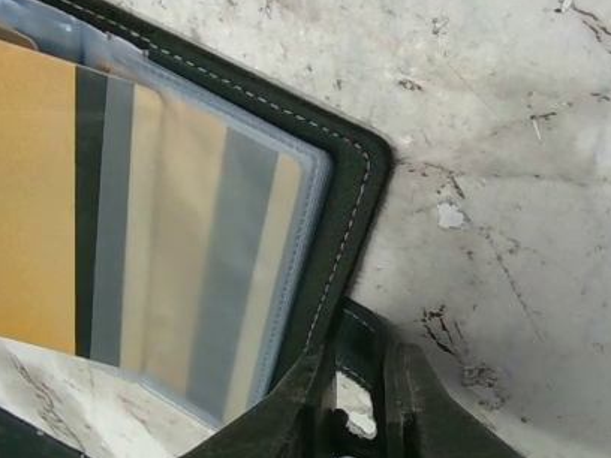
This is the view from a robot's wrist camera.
<question>From where this photo was taken, how far away is pixel (x=255, y=196)?</question>
<answer>14.2 centimeters from the camera.</answer>
<question>Tell me the distance between pixel (x=126, y=121) and pixel (x=125, y=65).</question>
<answer>Somewhere around 1.2 centimeters.</answer>
<question>What's the z-distance of pixel (x=125, y=65) from the camera?</question>
<answer>Close to 14.8 centimeters.</answer>
<question>pixel (x=291, y=48) or pixel (x=559, y=104) nearer to camera</question>
<answer>That's pixel (x=559, y=104).</answer>
<question>Calculate the distance from pixel (x=291, y=48) to pixel (x=527, y=373).</question>
<answer>I get 8.5 centimeters.</answer>
<question>Please tell me the depth of pixel (x=527, y=373) as seen from the camera.</question>
<answer>About 13.8 centimeters from the camera.</answer>
<question>What's the depth of pixel (x=126, y=121) in this frame?</question>
<answer>The depth is 14.8 centimeters.</answer>
